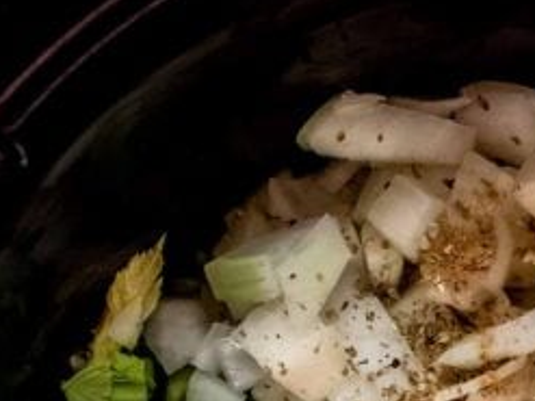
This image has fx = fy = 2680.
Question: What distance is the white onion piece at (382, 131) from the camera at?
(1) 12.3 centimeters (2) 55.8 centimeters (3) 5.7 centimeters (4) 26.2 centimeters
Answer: 2

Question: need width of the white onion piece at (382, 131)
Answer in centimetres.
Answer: 1.3 centimeters

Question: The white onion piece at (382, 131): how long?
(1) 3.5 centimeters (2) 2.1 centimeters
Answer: 1

